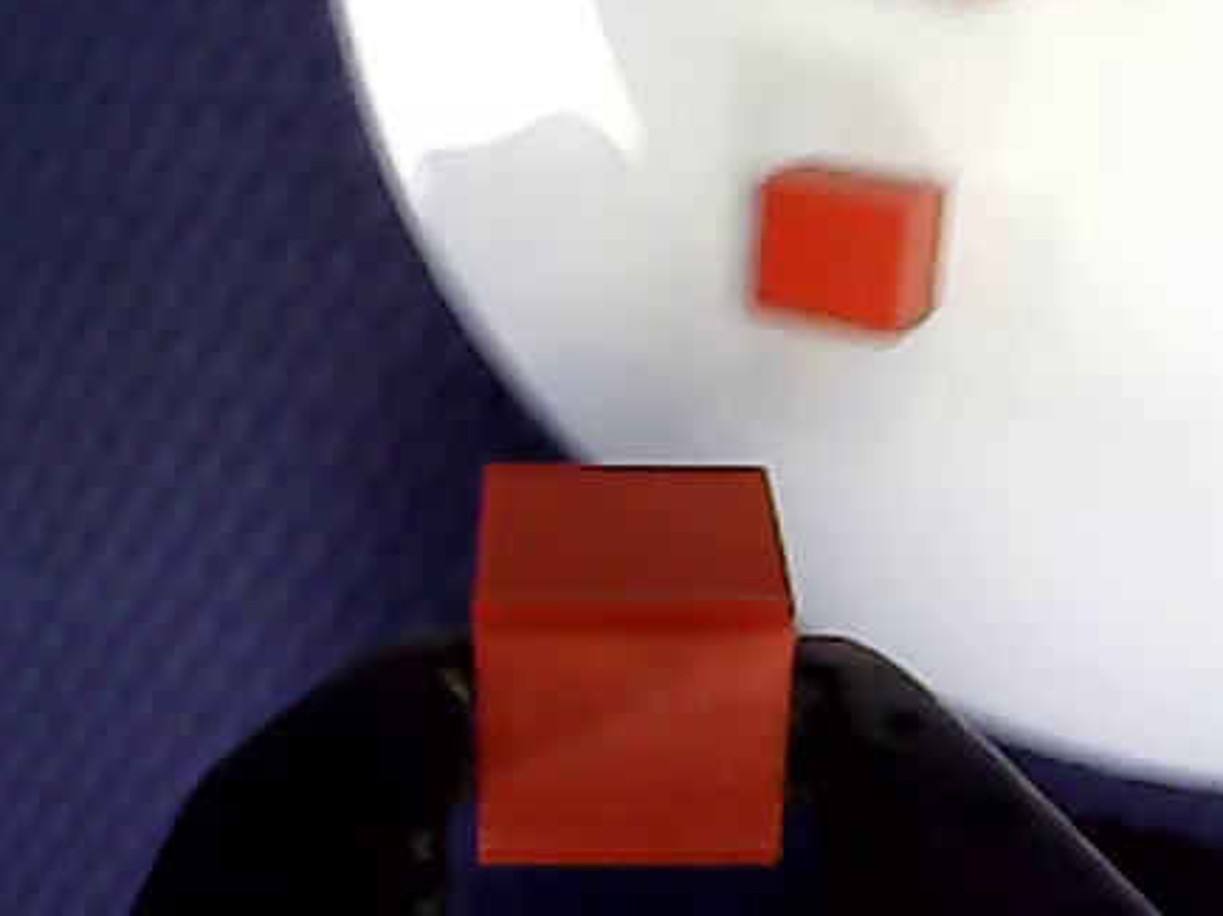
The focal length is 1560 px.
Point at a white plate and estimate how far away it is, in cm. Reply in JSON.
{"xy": [1083, 500], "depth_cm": 22.4}
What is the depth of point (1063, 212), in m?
0.224
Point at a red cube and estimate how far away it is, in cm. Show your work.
Location: (846, 240)
Opposite edges: (759, 235), (937, 261)
Apparent size = sqrt((937 - 759)**2 + (261 - 235)**2) = 180 px
Actual size ~ 2.7 cm
Depth = focal length * actual size / apparent size = 1560 * 2.7 / 180 = 23.4 cm
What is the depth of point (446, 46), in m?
0.252
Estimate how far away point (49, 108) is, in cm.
27.8
